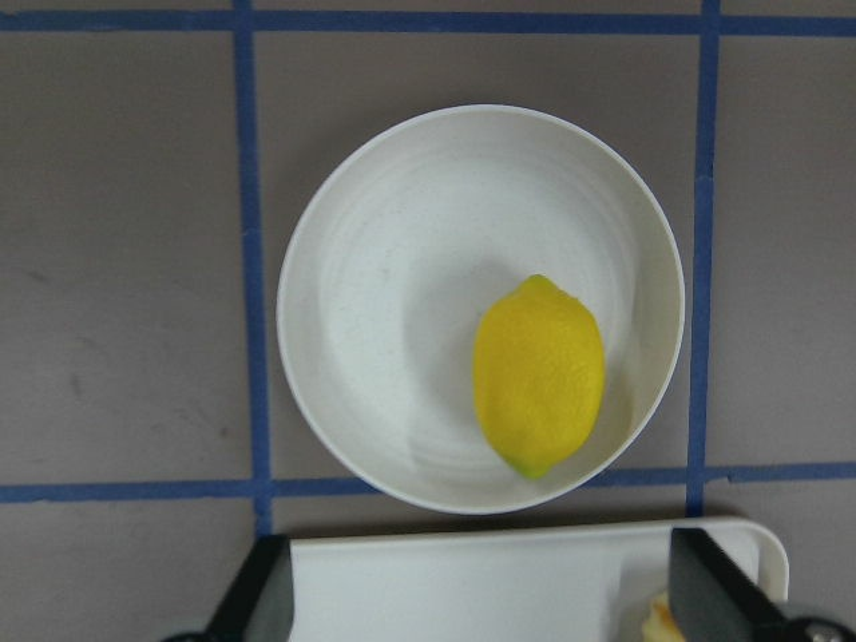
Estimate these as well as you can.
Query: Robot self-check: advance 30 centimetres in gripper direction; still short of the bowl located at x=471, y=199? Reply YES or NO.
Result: NO.
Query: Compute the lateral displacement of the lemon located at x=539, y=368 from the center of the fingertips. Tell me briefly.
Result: Around 4 centimetres to the right.
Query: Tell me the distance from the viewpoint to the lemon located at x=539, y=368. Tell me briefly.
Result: 27 centimetres, roughly.
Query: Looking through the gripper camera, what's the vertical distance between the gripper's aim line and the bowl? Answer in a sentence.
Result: You need 10 centimetres up.
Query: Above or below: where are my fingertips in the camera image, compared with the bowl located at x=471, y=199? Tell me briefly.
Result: The fingertips appear below the bowl located at x=471, y=199 in the camera image.
